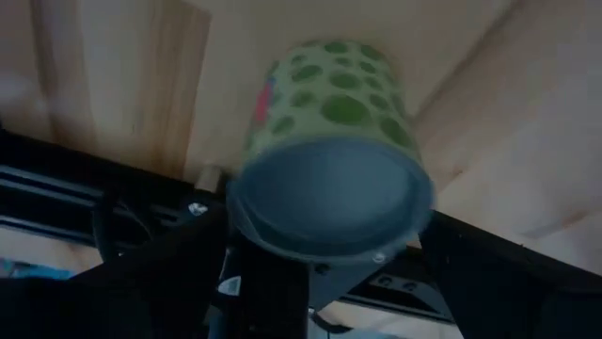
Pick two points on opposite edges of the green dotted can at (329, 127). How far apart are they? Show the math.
Physical size ≈ 7.9 cm
Endpoints: (327, 42), (333, 259)
Size in pixels = √((333 - 327)² + (259 - 42)²) = 217 px
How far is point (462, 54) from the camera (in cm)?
11.4
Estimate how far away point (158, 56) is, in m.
0.121
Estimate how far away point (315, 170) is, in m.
0.089
